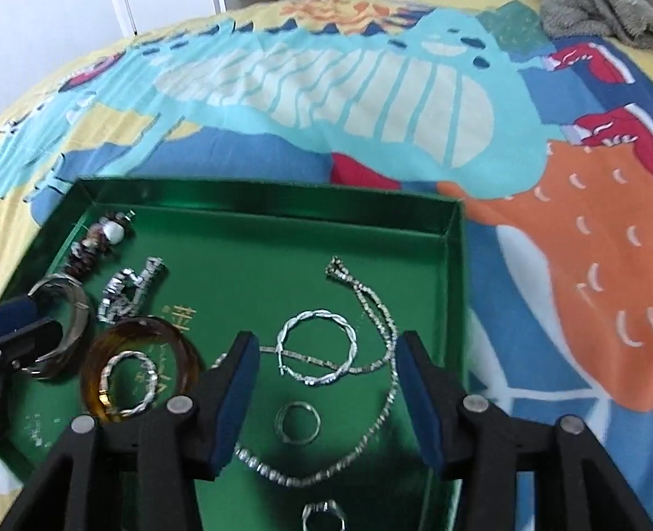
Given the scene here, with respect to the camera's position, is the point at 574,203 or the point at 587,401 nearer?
the point at 587,401

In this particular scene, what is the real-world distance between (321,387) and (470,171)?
0.178 m

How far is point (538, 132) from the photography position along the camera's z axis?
250 millimetres

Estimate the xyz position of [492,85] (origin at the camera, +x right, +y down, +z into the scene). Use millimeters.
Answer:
(185, -197, 309)

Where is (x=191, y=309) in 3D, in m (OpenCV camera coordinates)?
(-0.078, 0.026, 0.187)

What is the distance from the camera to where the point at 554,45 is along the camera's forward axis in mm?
322

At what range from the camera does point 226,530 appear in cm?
11.9

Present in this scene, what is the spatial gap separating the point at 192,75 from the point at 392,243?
1.218 feet

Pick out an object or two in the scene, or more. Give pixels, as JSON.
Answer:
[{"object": "silver chain necklace", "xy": [376, 315]}, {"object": "twisted silver hoop", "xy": [316, 345]}, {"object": "grey towel", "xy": [605, 6]}, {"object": "plain ring", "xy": [298, 421]}]

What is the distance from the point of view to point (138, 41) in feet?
2.058

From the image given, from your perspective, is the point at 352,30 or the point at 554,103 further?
the point at 352,30

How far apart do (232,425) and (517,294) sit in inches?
5.87

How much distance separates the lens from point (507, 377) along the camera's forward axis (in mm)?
134

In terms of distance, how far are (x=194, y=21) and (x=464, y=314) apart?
0.930 meters

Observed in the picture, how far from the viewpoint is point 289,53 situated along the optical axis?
0.382 metres

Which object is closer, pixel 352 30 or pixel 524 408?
pixel 524 408

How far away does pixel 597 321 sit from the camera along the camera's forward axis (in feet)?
0.458

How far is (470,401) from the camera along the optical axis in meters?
0.078
